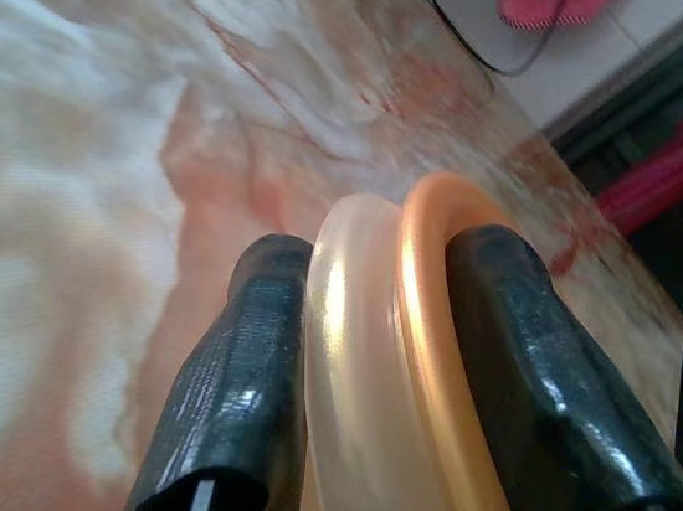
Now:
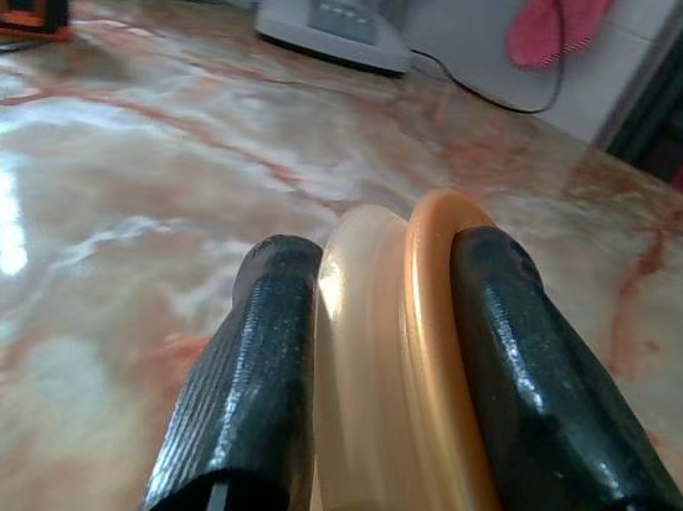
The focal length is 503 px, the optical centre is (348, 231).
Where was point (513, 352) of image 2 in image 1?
on the gripper
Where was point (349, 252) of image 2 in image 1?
moved
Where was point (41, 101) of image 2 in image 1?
out of view
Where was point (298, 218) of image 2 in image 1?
[168, 29]
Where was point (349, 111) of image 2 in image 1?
out of view
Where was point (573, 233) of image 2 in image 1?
[500, 205]
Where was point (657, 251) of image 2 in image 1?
[570, 257]
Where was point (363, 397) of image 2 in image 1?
moved
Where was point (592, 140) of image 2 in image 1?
[543, 127]
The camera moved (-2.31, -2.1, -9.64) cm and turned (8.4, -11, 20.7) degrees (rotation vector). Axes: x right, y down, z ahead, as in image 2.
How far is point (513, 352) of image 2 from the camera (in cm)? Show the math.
Match in image 1: it moves with the camera, so can't triangulate
Estimated depth ≈ 6.3 cm
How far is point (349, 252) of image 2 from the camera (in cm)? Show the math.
Match in image 1: it moved, so can't triangulate
Estimated depth ≈ 9.1 cm
